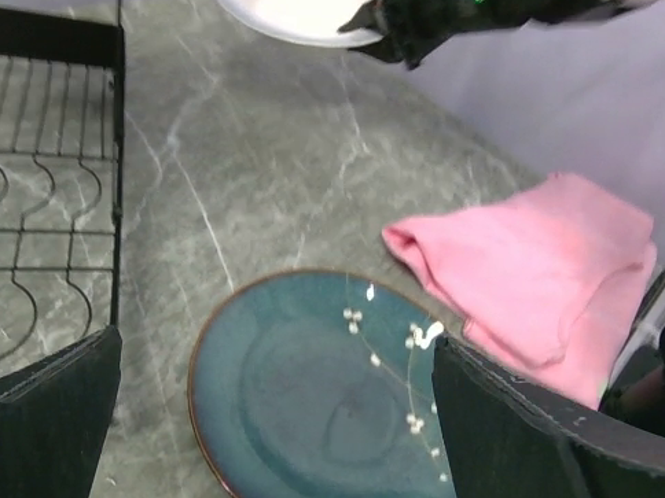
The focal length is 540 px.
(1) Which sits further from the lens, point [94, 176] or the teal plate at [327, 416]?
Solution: The more distant is point [94, 176].
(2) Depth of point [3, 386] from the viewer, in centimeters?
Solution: It's roughly 9.5 centimeters from the lens.
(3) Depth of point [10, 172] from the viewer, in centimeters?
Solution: Its depth is about 44.5 centimeters.
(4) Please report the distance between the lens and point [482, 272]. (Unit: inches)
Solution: About 20.0 inches.
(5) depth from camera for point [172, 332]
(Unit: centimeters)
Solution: Roughly 39.0 centimeters from the viewpoint.
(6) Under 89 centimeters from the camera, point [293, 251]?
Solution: yes
